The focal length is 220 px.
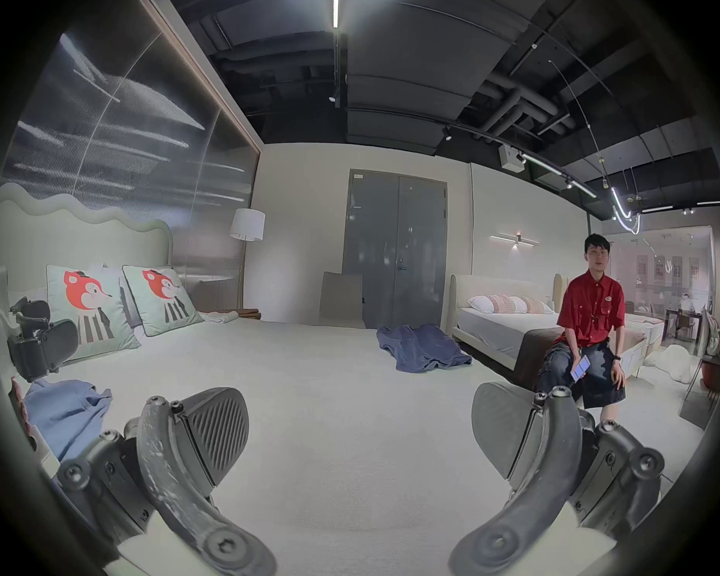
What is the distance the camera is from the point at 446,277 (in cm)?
296.1

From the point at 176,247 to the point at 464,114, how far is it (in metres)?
4.227

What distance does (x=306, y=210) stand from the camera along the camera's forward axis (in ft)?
9.097

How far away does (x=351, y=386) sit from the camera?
0.592 metres

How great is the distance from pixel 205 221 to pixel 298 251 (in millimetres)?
1265

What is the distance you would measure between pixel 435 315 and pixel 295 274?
6.583ft

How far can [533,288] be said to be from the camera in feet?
9.242

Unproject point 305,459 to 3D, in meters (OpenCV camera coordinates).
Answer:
(-0.093, 0.296, 0.295)

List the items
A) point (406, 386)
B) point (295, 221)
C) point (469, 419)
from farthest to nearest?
1. point (295, 221)
2. point (406, 386)
3. point (469, 419)

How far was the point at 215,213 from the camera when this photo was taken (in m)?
1.946

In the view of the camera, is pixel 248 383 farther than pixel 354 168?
No

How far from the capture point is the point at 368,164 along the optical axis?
2.798 metres

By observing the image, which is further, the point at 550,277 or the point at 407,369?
the point at 550,277

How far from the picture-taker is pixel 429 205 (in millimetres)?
2885

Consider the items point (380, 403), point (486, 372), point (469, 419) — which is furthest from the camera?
point (486, 372)

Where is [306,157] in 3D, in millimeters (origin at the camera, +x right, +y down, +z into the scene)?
(-764, -1875, 2738)

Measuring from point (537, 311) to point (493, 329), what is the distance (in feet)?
3.984

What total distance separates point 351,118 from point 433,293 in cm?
259.0

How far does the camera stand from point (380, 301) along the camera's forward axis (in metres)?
2.917

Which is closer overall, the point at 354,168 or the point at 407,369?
the point at 407,369

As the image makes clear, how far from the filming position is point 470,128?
203.3cm

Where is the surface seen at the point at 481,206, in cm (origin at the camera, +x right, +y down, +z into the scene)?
(187.6, -125.4, 290.4)

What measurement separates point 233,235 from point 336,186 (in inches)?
59.57
